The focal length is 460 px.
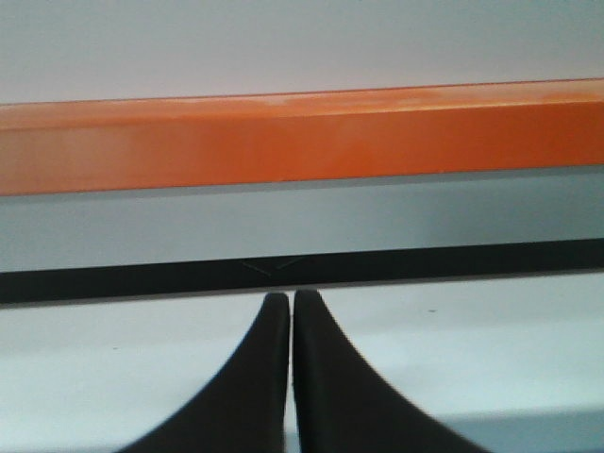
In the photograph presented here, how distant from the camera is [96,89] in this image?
14.0 cm

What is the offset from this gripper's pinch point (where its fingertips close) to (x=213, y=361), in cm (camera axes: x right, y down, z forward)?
(-2.7, 2.2, 3.7)

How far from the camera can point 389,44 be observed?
149 millimetres

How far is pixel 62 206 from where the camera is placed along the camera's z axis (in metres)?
0.182

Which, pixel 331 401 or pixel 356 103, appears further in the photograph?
pixel 356 103

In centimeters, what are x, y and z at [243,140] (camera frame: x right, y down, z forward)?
(-1.5, -2.0, 13.9)

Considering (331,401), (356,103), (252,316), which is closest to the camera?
(331,401)

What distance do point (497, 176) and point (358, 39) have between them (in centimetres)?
7.3

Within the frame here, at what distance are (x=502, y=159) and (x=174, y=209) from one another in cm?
12.2

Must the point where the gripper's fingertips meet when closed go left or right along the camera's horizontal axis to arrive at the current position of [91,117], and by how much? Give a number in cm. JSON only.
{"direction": "left", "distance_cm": 5.8}

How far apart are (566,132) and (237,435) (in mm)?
136

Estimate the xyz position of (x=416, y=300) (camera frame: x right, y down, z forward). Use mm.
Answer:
(47, 36, 178)

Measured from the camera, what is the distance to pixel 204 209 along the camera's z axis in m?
0.189

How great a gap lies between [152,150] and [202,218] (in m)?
0.054

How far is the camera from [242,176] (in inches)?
5.76

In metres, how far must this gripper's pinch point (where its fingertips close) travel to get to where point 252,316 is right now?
0.058

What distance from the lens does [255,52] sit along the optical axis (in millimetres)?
146

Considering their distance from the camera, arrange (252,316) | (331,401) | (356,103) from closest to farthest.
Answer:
(331,401) < (356,103) < (252,316)

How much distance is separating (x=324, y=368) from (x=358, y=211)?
0.114m

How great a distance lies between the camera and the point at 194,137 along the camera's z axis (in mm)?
138

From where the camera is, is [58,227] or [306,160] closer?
[306,160]

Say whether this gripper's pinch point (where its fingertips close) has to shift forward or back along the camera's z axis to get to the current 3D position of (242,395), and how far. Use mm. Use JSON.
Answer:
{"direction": "back", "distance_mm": 49}

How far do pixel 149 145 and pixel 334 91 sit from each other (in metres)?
0.059

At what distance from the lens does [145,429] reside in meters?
0.139

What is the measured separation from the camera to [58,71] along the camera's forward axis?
0.141m

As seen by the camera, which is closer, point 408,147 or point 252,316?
point 408,147

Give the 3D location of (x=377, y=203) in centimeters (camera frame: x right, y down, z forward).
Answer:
(3.5, -0.1, 18.9)
